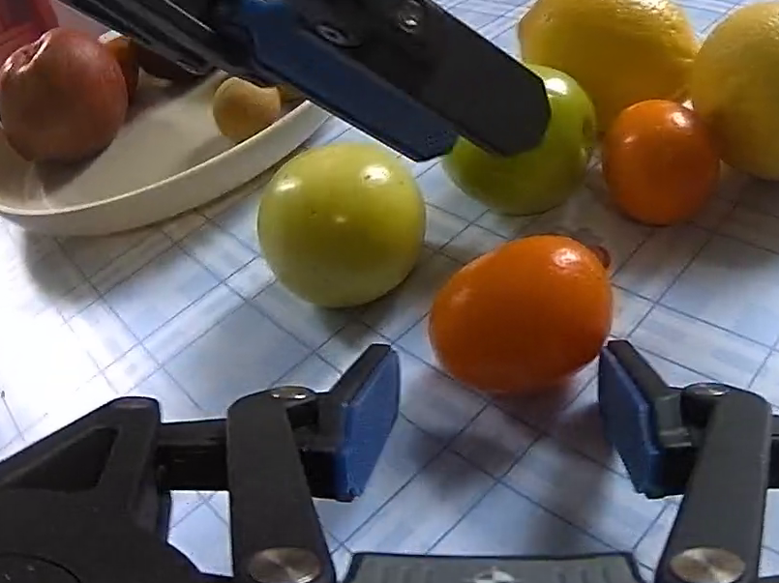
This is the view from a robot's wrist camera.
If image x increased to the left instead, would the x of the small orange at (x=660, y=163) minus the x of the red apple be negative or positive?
negative
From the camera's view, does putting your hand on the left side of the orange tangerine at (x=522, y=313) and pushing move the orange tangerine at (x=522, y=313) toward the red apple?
no
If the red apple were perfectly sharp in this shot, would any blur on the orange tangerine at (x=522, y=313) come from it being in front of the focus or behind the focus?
in front of the focus
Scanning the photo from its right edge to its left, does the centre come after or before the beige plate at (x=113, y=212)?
before
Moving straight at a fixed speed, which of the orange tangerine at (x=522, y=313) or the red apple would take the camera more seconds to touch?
the red apple
